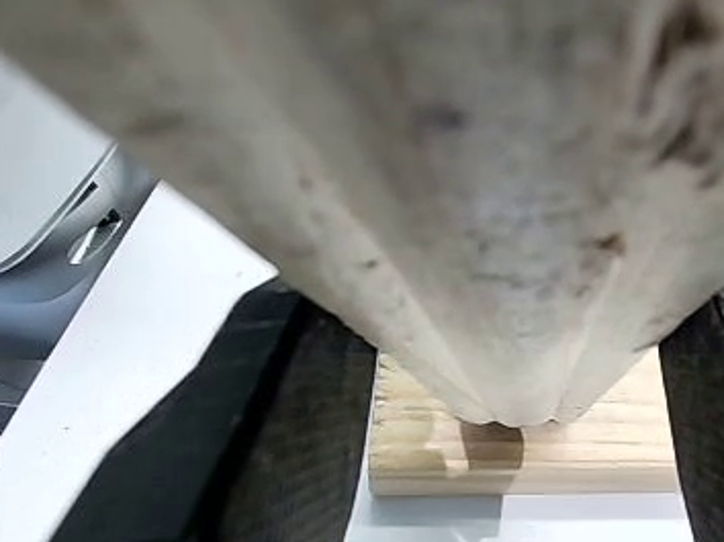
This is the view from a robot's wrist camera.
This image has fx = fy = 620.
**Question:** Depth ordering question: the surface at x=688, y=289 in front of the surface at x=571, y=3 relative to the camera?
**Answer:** No.

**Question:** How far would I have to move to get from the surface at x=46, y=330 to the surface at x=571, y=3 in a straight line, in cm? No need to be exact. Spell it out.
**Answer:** Twenty-nine centimetres.

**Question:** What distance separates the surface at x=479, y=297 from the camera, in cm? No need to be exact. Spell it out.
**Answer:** Six centimetres.

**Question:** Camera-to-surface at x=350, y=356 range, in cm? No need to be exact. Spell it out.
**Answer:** Eight centimetres.

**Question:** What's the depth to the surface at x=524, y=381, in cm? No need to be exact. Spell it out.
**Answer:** Nine centimetres.

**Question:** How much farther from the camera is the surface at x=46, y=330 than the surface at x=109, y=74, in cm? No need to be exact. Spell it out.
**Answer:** Twenty-four centimetres.

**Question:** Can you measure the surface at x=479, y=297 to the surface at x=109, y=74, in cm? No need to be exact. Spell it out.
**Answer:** Four centimetres.

